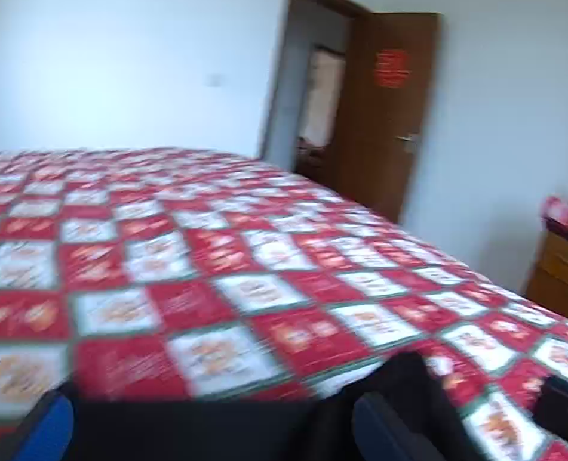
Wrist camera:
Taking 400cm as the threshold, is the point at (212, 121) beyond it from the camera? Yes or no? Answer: no
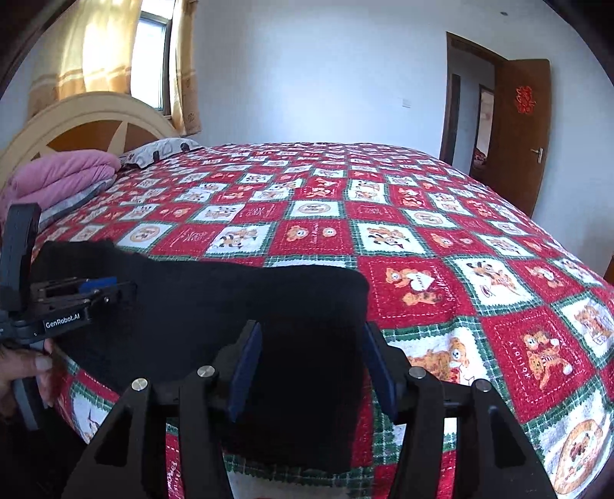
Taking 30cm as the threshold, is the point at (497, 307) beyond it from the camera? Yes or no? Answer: no
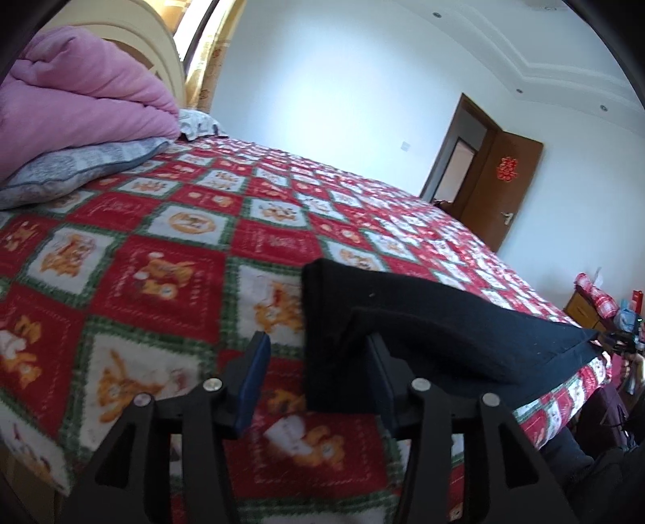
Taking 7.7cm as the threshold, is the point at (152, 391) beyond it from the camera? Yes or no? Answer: yes
